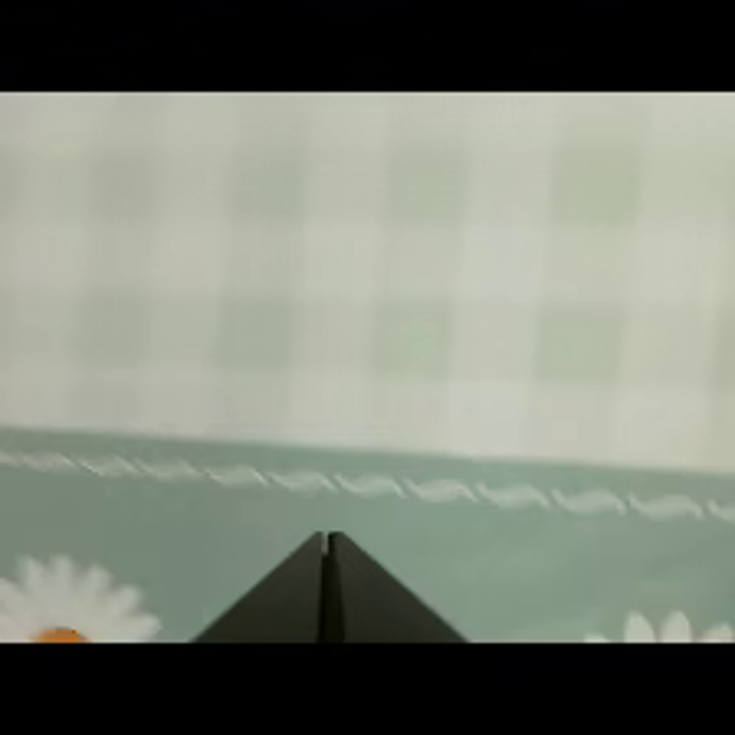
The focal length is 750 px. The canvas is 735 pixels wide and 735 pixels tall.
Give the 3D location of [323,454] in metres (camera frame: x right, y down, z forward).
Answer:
(0.002, 0.025, 0.407)

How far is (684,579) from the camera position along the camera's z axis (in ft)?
1.229

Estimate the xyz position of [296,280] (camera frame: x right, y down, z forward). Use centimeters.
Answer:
(-1.2, -6.9, 40.6)

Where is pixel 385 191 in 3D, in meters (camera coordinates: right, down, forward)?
(0.035, -0.113, 0.393)

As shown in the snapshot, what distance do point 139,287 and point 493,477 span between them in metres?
0.221

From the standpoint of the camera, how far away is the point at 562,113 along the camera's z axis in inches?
14.76

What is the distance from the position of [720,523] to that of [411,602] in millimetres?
285

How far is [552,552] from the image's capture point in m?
0.386

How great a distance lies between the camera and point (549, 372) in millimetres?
382

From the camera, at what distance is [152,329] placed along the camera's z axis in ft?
1.392

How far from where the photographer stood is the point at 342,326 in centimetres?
40.2

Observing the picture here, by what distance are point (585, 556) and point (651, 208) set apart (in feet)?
0.576

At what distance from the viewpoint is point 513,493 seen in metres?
0.388

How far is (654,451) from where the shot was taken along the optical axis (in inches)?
14.71

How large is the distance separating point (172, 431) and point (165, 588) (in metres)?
0.090

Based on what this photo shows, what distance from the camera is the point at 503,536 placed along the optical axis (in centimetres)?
39.1

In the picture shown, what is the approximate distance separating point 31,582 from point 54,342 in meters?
0.141

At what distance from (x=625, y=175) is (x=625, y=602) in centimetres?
21.2
